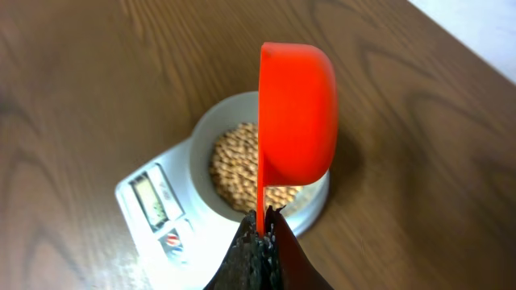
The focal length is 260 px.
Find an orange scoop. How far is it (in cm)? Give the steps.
Pixel: (298, 120)
Edge pixels: (259, 139), (336, 140)
Apparent span = sqrt((336 - 259)^2 + (140 - 139)^2) = 77 px
Actual span: about 2.9 cm
Depth = focal length * actual span / apparent span = 260 * 2.9 / 77 = 9.8 cm
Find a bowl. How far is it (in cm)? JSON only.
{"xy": [235, 111], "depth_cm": 25.3}
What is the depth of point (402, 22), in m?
0.357
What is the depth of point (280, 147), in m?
0.090
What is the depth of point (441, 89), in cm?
31.7
